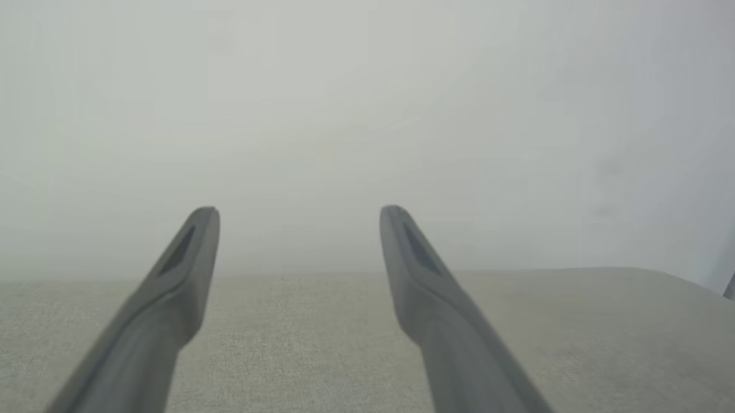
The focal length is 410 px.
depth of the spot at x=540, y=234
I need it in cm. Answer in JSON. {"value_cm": 83.6}
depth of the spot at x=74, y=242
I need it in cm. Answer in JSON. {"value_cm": 55.5}
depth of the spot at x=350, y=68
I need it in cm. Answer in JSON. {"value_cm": 59.3}
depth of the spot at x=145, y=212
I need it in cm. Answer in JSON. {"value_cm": 57.1}
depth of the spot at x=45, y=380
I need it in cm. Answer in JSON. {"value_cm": 27.2}
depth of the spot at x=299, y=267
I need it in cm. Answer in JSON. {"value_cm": 68.6}
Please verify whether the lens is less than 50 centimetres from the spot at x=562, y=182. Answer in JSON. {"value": false}
